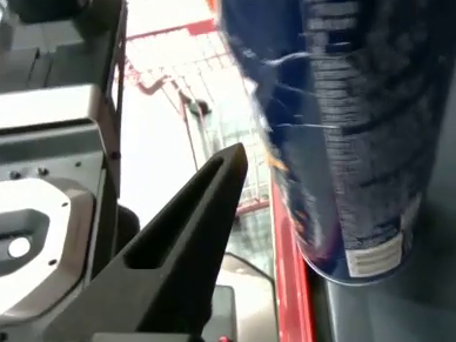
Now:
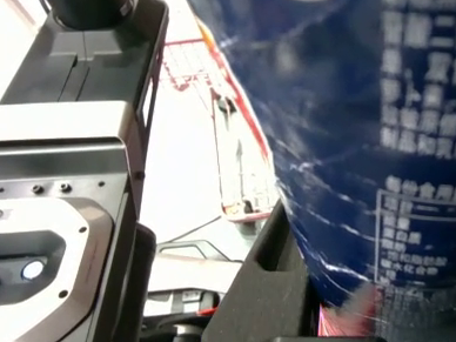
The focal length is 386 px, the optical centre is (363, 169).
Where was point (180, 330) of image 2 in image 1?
hidden
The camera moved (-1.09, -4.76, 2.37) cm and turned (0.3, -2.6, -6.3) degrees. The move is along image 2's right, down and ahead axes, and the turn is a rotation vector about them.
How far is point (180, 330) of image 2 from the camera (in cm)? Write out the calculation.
Match in image 1: hidden, so can't triangulate
Depth by eye ≈ 90.5 cm
